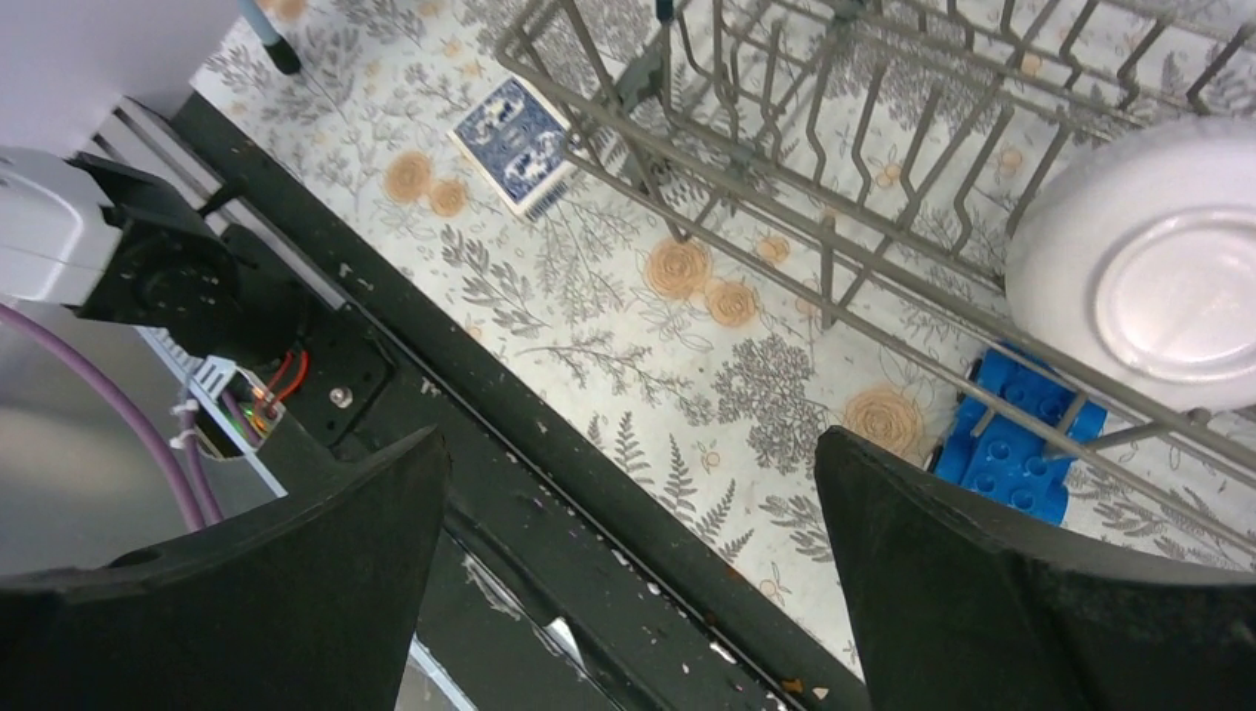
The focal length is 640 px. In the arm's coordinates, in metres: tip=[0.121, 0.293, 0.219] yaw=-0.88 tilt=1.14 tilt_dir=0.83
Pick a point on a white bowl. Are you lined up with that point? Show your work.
White bowl: pixel (1132, 252)
Where the gripper would land if it went straight down: (750, 486)
Offset right in the picture ≈ 0.147 m
Offset up in the picture ≈ 0.069 m
Picture right, in the arm's axes = (cos(yaw), sin(yaw)) = (cos(-0.88), sin(-0.88)) = (0.637, -0.771)
Picture up, in the arm's axes = (-sin(yaw), cos(yaw)) = (0.771, 0.637)
Move = offset right × picture right + offset up × picture up = 0.147 × (0.637, -0.771) + 0.069 × (0.771, 0.637) = (0.147, -0.069) m
Goal = tip + move = (0.121, 0.293) + (0.147, -0.069) = (0.268, 0.224) m
Distance to move = √(0.147² + (-0.069)²) = 0.162 m
Lined up (within 0.02 m)? 0.162 ≥ 0.02, so no
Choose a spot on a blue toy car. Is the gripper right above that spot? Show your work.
Blue toy car: pixel (991, 462)
Where the gripper would land if it went straight down: (750, 486)
Offset right in the picture ≈ 0.113 m
Offset up in the picture ≈ 0.006 m
Picture right, in the arm's axes = (cos(yaw), sin(yaw)) = (cos(-0.88), sin(-0.88)) = (0.637, -0.771)
Picture up, in the arm's axes = (-sin(yaw), cos(yaw)) = (0.771, 0.637)
Move = offset right × picture right + offset up × picture up = 0.113 × (0.637, -0.771) + 0.006 × (0.771, 0.637) = (0.077, -0.083) m
Goal = tip + move = (0.121, 0.293) + (0.077, -0.083) = (0.198, 0.210) m
Distance to move = √(0.077² + (-0.083)²) = 0.113 m
Lined up (within 0.02 m)? 0.113 ≥ 0.02, so no
